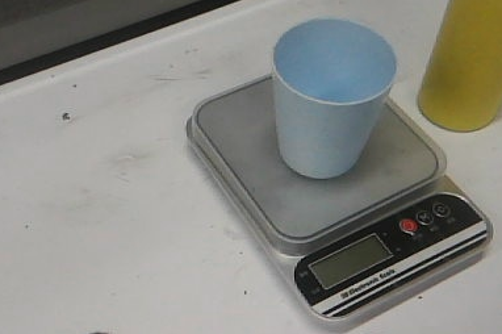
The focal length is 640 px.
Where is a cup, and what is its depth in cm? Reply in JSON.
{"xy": [333, 65], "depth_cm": 42.2}
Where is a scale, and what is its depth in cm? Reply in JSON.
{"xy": [359, 239], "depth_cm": 43.0}
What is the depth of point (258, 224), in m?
0.433
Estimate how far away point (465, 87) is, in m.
0.486
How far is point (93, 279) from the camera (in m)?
0.434
